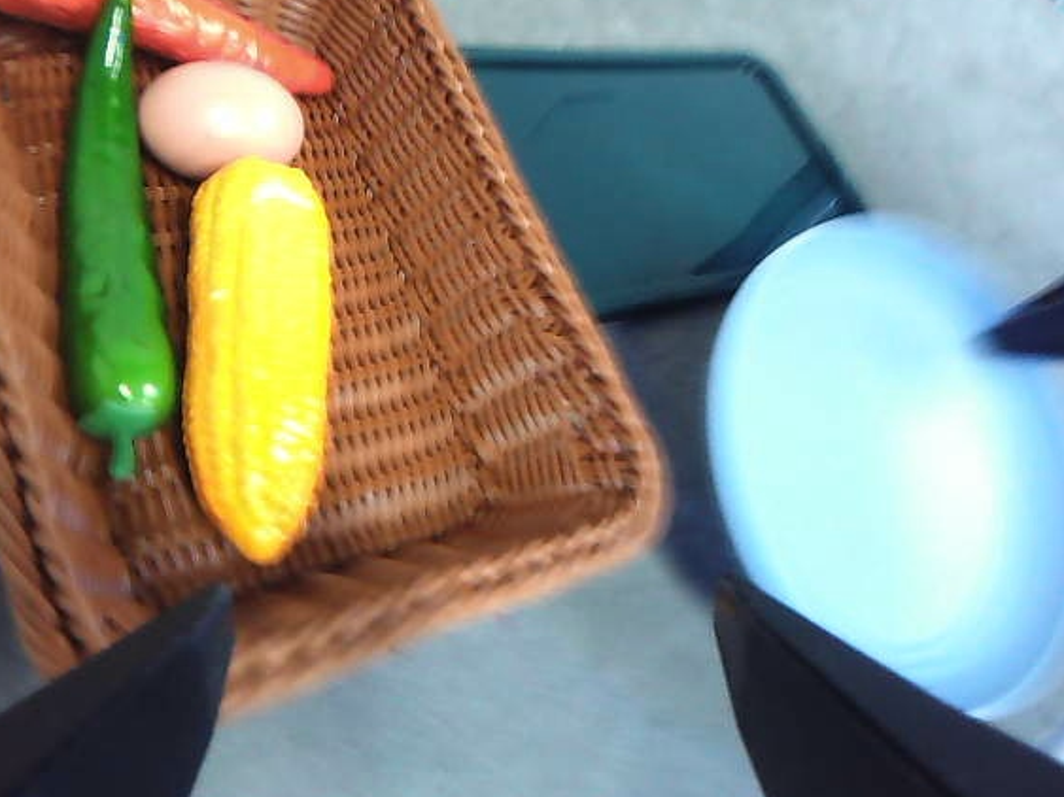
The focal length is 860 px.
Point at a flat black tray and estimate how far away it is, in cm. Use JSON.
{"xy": [671, 169], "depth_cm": 48.3}
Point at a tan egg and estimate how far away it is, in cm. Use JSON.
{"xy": [222, 116], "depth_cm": 31.0}
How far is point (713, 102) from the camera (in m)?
0.53
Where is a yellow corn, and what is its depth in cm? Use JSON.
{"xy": [259, 376], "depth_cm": 26.0}
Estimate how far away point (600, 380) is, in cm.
30.5
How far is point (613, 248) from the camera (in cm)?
43.2
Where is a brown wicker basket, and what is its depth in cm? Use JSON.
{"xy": [501, 416], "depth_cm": 32.6}
